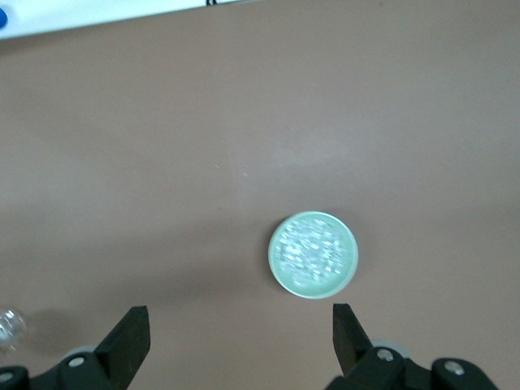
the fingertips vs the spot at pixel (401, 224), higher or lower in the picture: Lower.
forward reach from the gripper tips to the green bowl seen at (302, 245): 34.2 centimeters.
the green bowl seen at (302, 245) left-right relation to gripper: Right.
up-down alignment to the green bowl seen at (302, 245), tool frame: Down by 6.1 centimeters.
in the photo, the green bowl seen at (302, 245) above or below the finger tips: Above.
